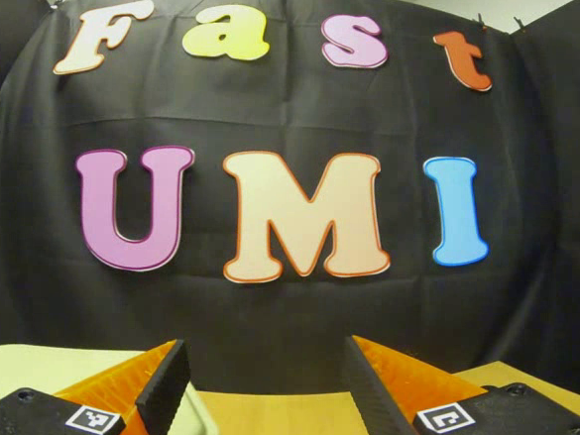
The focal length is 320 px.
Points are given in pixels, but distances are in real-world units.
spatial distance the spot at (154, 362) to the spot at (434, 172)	68.1 centimeters.
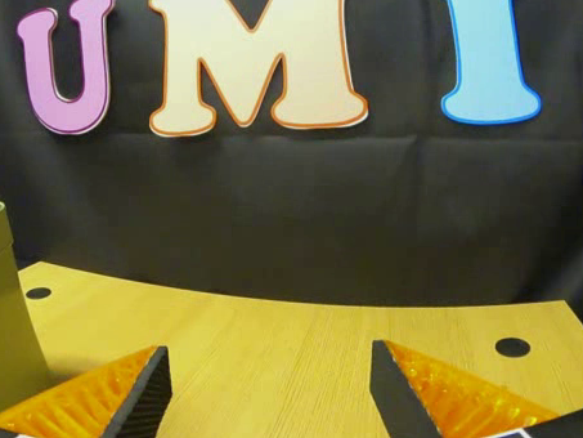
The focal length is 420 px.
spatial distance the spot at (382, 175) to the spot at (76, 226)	59.7 centimeters.
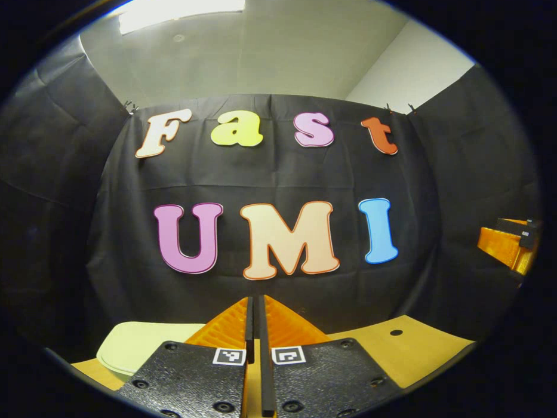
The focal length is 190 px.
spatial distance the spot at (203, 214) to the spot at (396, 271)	77.0 centimeters.
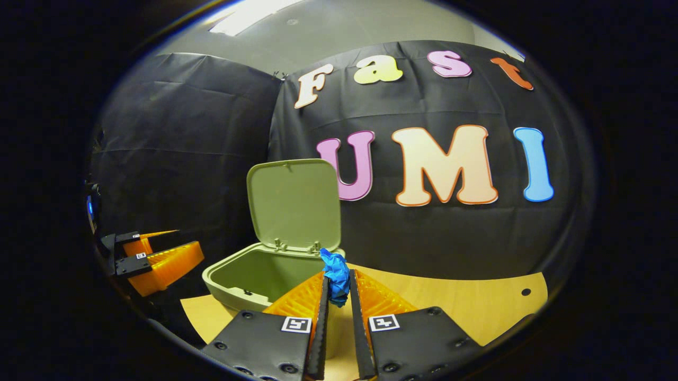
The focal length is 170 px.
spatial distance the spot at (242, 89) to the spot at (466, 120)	110.6 centimeters.
